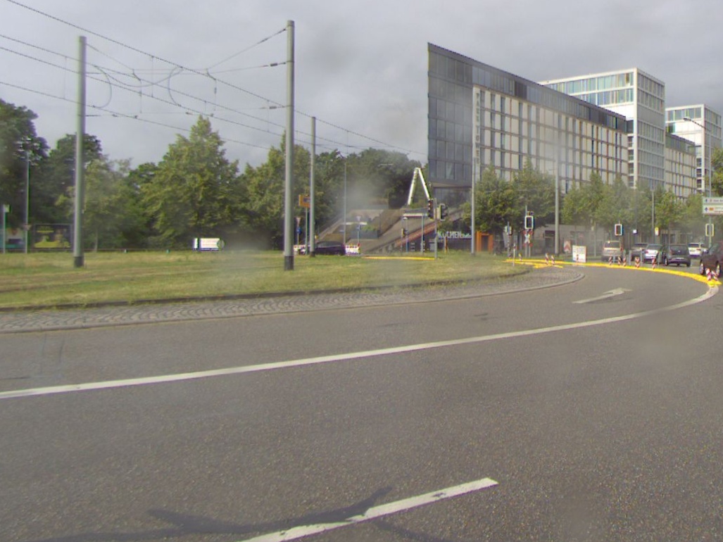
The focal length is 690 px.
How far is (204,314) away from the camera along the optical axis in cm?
1187

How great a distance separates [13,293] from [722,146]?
56084mm

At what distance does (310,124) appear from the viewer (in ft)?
147

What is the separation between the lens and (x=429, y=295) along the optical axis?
48.5 ft

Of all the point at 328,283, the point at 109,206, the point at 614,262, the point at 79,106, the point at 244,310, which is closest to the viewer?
the point at 244,310

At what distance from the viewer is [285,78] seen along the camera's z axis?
25.5 meters

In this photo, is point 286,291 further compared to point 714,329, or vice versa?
point 286,291

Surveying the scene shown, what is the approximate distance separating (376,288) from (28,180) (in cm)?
7799

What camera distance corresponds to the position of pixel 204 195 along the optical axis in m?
70.3

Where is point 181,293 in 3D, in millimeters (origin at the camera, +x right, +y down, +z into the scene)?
(-3261, 365, 13835)

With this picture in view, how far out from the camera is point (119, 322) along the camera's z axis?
11688 millimetres

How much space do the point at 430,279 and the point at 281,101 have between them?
11233mm

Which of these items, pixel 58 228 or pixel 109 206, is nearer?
pixel 109 206

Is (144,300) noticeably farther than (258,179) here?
No

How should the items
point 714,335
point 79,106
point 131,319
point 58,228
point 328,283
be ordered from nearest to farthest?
1. point 714,335
2. point 131,319
3. point 328,283
4. point 79,106
5. point 58,228

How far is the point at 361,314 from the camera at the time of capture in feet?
39.0

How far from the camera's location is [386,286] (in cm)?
1613

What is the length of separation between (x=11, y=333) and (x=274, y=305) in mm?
3917

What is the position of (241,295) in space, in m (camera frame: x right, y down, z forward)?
(-2.21, 0.42, 14.00)

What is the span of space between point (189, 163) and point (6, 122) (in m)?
21.6

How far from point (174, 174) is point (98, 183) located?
691cm

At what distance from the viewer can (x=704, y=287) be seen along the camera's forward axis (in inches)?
850

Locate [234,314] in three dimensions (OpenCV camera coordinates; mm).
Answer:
(-1965, 652, 11813)
